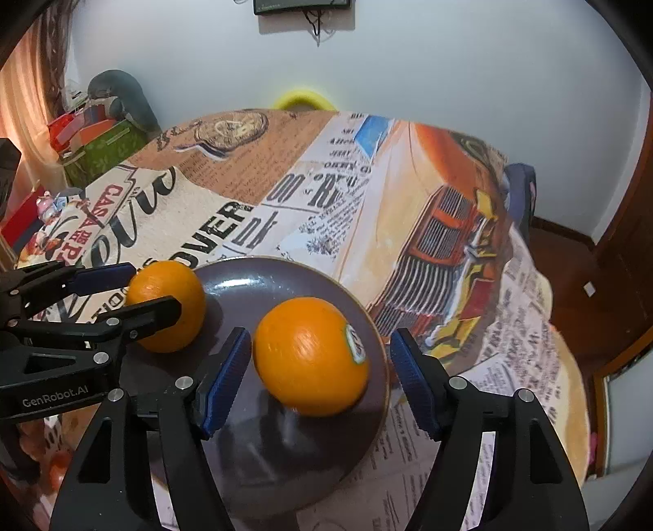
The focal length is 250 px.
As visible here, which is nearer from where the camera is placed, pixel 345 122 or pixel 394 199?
pixel 394 199

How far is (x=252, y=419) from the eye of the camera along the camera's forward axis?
0.14 m

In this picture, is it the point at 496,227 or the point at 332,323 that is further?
the point at 496,227

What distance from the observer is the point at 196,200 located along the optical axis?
0.967 ft

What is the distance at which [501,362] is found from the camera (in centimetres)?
15.0

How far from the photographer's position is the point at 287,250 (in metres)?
0.24

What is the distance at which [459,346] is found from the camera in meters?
0.17

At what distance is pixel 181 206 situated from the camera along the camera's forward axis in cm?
28.8

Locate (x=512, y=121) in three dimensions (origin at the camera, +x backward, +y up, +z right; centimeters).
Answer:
(-77.3, 70.8, 92.1)

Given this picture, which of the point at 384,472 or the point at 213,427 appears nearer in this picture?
the point at 213,427

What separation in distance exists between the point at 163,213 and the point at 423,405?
0.34 metres

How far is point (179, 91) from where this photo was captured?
0.94 meters

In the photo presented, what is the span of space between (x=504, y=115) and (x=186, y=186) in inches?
51.17

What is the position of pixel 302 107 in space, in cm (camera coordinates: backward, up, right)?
(-97.8, 74.3, -7.4)

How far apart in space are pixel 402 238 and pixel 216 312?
0.584ft

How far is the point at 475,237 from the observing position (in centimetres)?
23.4

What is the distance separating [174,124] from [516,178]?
181.0cm

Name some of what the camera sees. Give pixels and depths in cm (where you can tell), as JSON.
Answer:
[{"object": "green box", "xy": [102, 155]}, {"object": "plate", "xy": [245, 282], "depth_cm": 20.0}]
